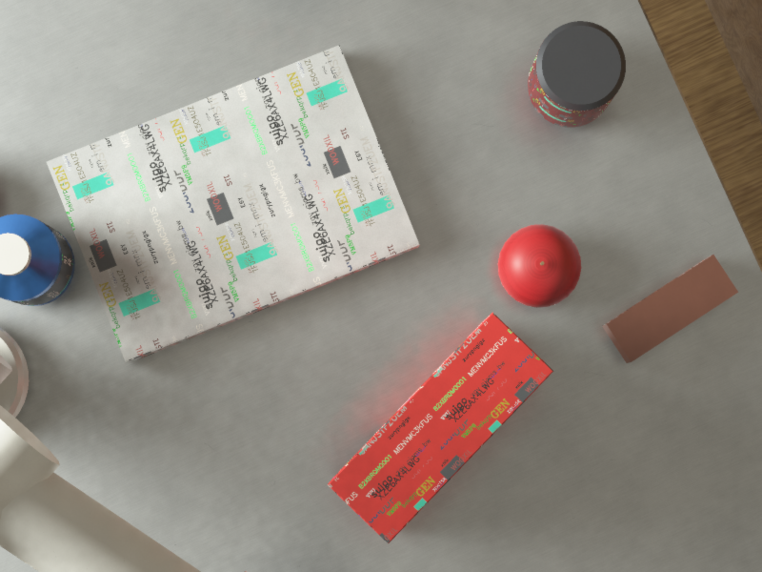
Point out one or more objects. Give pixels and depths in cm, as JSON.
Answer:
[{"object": "can", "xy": [576, 73], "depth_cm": 194.4}, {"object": "block", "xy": [670, 309], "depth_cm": 201.8}]

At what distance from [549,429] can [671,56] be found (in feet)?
3.205

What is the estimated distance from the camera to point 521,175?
81.23 inches

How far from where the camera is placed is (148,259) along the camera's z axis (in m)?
2.031

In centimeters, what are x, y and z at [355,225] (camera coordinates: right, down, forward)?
(-1.9, -4.6, 203.2)

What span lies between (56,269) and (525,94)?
1.283 feet

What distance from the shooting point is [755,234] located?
2931 mm

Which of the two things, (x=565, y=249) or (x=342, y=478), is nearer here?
(x=342, y=478)

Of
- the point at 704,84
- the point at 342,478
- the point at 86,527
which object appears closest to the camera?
the point at 86,527

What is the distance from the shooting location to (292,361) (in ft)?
6.747

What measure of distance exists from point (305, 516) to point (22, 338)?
258mm

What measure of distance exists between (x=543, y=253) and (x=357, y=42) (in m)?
0.226

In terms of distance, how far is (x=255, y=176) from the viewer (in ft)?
6.672

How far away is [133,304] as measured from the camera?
6.657 ft

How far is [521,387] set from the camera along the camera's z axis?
1850 millimetres

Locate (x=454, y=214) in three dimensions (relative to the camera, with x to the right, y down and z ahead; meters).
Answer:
(0.057, -0.055, 2.062)

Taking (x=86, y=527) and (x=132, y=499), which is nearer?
(x=86, y=527)

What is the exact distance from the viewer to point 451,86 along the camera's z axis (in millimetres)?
2067
